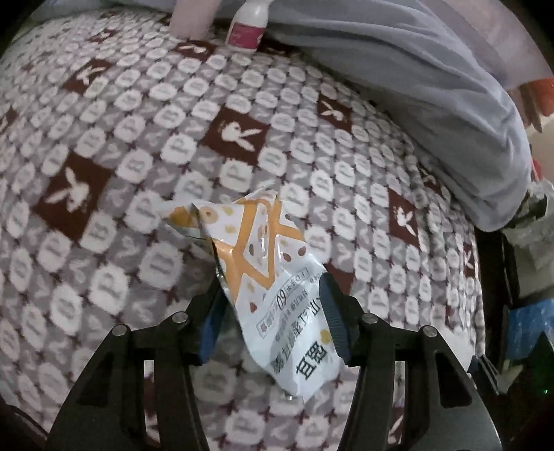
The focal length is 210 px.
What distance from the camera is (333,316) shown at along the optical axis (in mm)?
91

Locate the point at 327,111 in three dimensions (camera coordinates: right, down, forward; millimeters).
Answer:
(66, -142, 232)

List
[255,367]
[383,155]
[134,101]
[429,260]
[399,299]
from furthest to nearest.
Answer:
[383,155] → [429,260] → [399,299] → [134,101] → [255,367]

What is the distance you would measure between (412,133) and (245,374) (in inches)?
14.55

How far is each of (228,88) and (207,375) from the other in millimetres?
244

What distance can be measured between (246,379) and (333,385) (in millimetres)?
64

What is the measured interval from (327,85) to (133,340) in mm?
335

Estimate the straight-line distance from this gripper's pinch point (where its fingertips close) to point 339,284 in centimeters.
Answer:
5.5

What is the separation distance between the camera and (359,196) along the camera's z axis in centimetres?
19.6

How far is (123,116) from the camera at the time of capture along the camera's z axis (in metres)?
0.13

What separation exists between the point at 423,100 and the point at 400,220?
163 mm

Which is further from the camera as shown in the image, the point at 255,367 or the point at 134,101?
the point at 134,101

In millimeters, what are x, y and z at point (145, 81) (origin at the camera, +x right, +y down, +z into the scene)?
(-127, -144, 146)

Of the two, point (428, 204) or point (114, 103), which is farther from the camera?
point (428, 204)

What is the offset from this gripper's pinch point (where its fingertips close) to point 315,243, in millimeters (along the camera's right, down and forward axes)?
(31, -22, 27)

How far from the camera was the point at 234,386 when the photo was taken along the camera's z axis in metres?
0.10

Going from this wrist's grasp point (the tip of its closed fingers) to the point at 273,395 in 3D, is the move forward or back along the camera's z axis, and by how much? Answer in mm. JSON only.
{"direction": "back", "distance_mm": 28}

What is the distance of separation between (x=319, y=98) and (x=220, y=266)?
25.2 centimetres

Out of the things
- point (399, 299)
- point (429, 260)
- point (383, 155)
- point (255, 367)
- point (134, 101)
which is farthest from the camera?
point (383, 155)

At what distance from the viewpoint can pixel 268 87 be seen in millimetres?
209

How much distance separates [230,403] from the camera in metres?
0.09

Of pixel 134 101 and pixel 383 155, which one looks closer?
pixel 134 101

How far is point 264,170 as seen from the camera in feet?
0.54

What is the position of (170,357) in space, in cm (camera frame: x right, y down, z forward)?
(-3.4, 4.3, 5.5)

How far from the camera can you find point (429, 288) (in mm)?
184

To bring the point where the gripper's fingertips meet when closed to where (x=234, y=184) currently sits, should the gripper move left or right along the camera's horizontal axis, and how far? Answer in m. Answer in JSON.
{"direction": "left", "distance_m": 0.028}

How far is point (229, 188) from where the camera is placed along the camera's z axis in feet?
0.49
